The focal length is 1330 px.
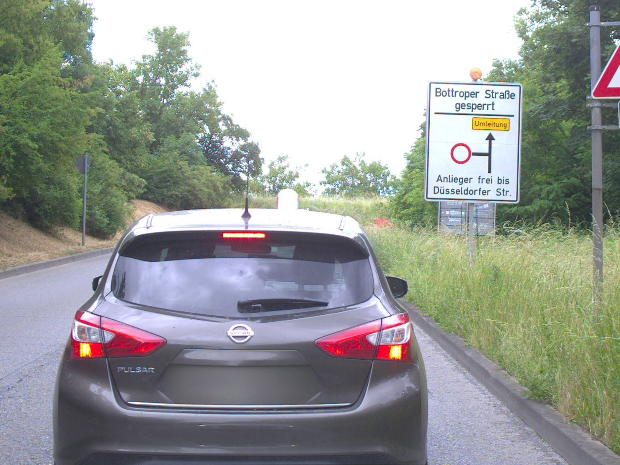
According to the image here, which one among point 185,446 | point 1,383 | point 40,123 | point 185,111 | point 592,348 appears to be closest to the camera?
point 185,446

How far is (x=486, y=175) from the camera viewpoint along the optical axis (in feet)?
72.6

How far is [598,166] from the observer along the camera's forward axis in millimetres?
34750

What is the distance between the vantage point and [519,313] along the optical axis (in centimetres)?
1268

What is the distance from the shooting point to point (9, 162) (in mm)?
33668

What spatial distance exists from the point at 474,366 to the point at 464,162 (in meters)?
9.52

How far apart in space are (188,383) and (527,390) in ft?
17.5

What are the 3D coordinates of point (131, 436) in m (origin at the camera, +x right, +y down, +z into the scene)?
(-0.78, 0.89, 5.82)

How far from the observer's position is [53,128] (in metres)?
33.6

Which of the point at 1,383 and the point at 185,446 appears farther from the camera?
the point at 1,383

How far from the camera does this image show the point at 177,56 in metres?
78.3

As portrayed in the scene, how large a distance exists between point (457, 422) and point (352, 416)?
404 centimetres

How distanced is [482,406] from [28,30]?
2929 centimetres

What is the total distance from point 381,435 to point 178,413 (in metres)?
0.89

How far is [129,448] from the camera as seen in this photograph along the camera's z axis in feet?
18.9

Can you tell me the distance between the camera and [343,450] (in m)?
5.77

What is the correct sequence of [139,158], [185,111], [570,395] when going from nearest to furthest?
[570,395] < [139,158] < [185,111]

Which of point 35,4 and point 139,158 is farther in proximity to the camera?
point 139,158

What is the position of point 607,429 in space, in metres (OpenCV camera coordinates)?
(1.82, 1.20, 8.11)

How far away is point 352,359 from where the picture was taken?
591 cm

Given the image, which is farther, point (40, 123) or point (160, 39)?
point (160, 39)

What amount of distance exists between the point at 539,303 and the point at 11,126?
67.8ft

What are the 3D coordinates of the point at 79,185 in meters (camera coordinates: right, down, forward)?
(-7.38, -1.49, 42.63)
